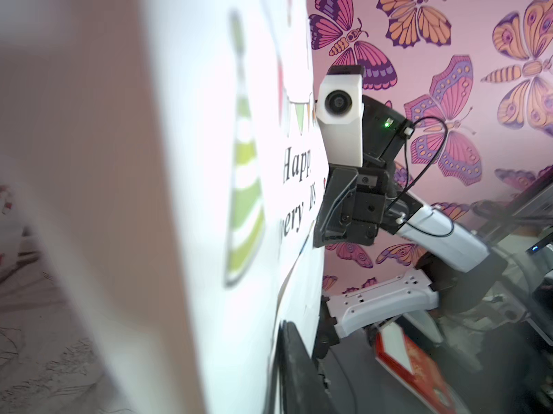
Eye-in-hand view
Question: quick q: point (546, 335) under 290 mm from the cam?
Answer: no

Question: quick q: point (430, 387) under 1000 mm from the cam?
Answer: yes

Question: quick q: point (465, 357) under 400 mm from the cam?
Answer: no

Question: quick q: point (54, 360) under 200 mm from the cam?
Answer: no

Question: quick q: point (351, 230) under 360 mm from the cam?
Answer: yes

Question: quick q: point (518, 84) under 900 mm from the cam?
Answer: yes

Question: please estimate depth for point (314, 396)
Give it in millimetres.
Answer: 64 mm

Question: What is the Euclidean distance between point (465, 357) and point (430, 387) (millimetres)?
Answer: 443 mm

